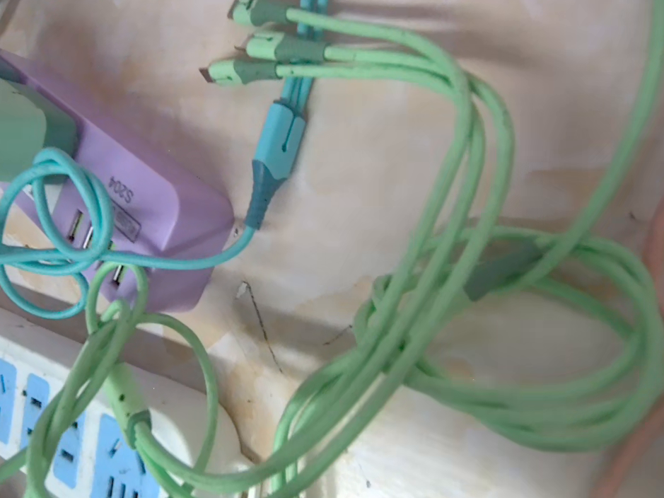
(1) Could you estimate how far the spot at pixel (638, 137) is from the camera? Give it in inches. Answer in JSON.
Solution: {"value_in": 5.2}
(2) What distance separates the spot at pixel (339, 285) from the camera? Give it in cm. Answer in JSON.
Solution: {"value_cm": 16.2}
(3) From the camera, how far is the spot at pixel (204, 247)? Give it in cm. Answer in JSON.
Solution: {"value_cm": 17.3}
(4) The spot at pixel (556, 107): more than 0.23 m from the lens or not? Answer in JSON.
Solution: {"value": false}
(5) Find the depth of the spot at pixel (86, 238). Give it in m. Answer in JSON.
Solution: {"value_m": 0.174}
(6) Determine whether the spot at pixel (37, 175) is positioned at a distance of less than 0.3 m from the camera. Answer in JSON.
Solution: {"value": true}
